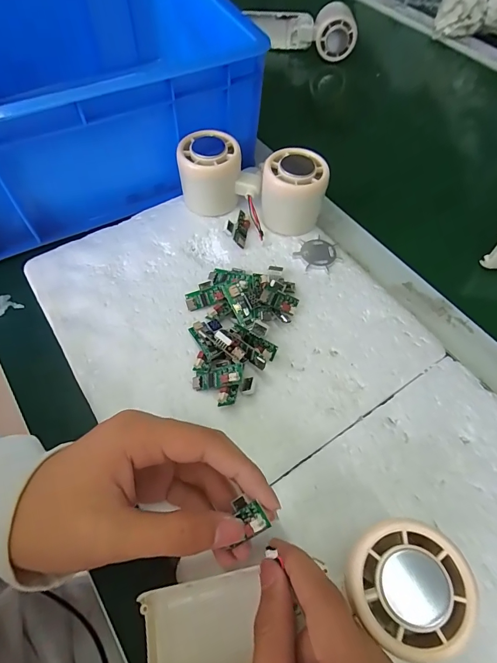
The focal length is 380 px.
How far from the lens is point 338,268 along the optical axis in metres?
0.338

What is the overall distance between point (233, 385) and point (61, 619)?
0.831 feet

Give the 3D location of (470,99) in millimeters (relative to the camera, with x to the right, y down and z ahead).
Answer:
(382, -399, 661)

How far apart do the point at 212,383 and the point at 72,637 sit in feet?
0.808

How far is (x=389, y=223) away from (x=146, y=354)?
0.775 metres

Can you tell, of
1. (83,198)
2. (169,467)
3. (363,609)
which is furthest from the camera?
(83,198)

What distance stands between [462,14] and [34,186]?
0.660 m

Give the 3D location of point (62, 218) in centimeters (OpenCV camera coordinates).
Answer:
(-17.5, -10.6, 36.1)

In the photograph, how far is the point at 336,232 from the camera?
377mm

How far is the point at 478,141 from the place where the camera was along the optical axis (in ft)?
2.337

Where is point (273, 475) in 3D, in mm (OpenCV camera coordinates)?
(16, 94, 252)

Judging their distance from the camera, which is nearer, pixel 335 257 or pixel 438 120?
pixel 335 257

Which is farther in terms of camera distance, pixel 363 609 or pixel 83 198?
pixel 83 198

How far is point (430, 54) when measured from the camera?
0.619 m

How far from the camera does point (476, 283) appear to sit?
380 mm

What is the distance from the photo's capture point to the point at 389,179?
2.729 ft

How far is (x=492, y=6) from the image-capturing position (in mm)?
552

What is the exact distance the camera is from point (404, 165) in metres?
0.800

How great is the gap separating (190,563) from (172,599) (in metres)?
0.024

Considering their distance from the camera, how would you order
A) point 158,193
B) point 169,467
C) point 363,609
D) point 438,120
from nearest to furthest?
point 363,609, point 169,467, point 158,193, point 438,120

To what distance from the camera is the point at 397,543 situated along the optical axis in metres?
0.185

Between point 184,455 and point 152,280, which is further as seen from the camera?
point 152,280

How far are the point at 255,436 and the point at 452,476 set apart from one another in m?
0.133
